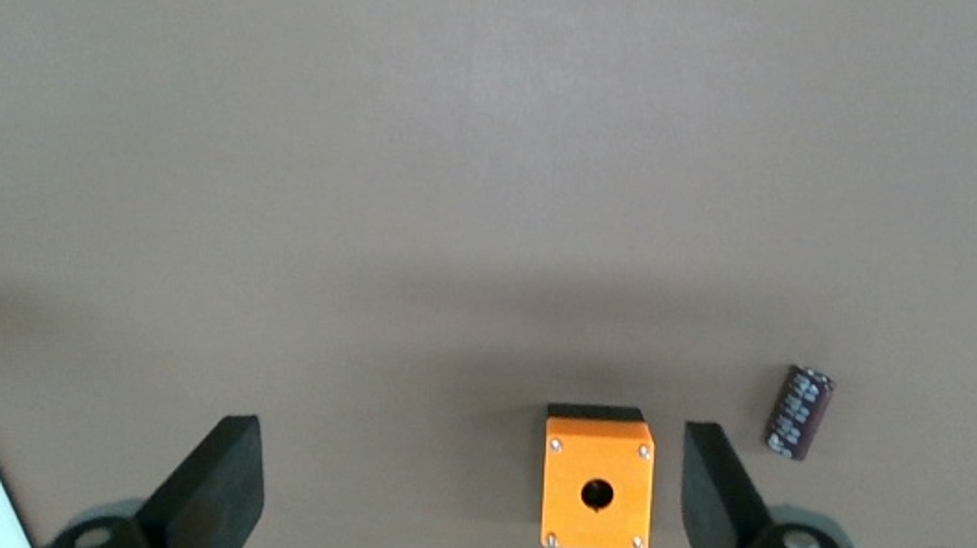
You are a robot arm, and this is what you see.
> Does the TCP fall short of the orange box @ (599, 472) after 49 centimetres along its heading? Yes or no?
no
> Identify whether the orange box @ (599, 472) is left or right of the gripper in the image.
right
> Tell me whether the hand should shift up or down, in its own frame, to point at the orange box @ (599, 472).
down
